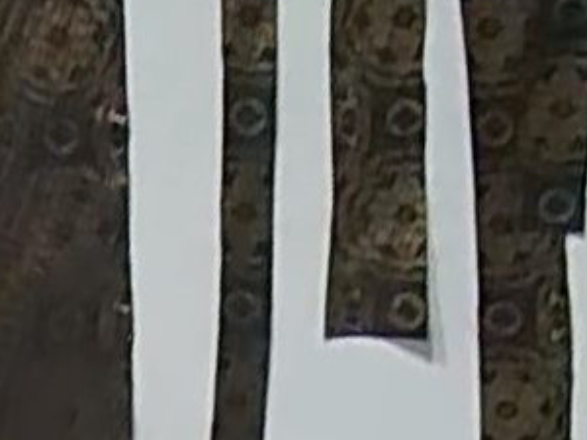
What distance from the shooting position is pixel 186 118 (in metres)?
0.715

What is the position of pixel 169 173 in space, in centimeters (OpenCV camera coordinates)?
(-6.0, -2.3, 72.8)

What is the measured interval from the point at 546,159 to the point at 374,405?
0.483ft

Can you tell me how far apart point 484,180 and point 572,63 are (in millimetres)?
69

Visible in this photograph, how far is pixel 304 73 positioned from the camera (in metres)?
0.720

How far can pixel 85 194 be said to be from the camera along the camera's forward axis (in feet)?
2.378

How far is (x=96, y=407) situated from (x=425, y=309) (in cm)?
16.9

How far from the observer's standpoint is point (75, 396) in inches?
29.43

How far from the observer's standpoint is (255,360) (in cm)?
74.8

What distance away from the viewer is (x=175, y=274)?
73.7 centimetres

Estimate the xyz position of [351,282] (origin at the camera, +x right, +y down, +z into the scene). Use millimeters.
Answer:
(27, 30, 727)

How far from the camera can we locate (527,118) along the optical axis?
72.9 centimetres

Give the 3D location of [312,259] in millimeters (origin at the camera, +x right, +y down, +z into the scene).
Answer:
(9, 19, 742)

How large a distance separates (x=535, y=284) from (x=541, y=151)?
0.219ft

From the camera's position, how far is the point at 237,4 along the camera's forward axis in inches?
27.50

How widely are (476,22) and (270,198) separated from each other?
129mm

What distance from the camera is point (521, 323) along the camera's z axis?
0.750 metres
